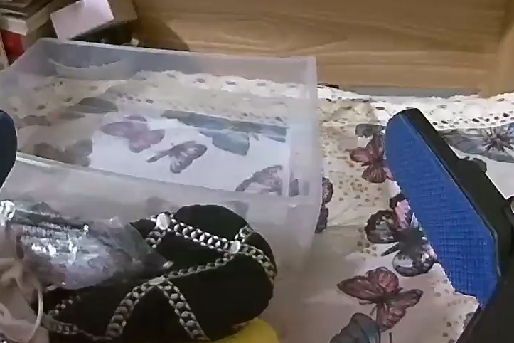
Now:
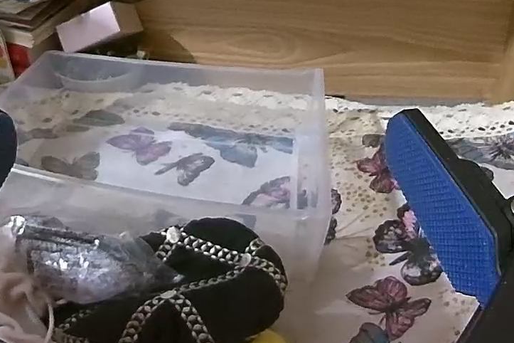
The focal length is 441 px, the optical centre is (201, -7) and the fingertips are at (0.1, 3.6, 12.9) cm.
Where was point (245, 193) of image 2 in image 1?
[237, 180]
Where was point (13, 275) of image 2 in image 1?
[3, 260]
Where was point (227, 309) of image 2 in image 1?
[216, 296]
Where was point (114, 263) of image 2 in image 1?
[102, 249]
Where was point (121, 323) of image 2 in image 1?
[110, 309]
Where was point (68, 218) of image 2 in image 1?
[58, 203]
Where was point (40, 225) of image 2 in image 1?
[30, 210]
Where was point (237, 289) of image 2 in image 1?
[226, 276]
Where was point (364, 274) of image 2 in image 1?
[355, 264]
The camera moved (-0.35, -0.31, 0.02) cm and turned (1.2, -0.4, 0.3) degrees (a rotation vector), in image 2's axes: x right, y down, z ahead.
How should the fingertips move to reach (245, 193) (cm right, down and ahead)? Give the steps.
In image 1: (237, 180)
Lens distortion: too large to triangulate
Depth ≈ 32.2 cm
Right of the camera ≈ 3.5 cm
Down from the camera ≈ 15.8 cm
Offset = (right, down, depth) − fingertips = (3.5, 15.8, 32.2) − (0.1, 3.6, 12.9) = (3.4, 12.2, 19.3) cm
Between the fingers? no
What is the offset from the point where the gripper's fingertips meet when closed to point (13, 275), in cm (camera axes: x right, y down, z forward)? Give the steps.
In image 1: (3, 260)
Lens distortion: too large to triangulate
Depth ≈ 19.1 cm
Right of the camera ≈ -10.4 cm
Down from the camera ≈ 15.6 cm
Offset = (right, down, depth) − fingertips = (-10.4, 15.6, 19.1) − (0.1, 3.6, 12.9) = (-10.5, 12.0, 6.2) cm
Between the fingers? no
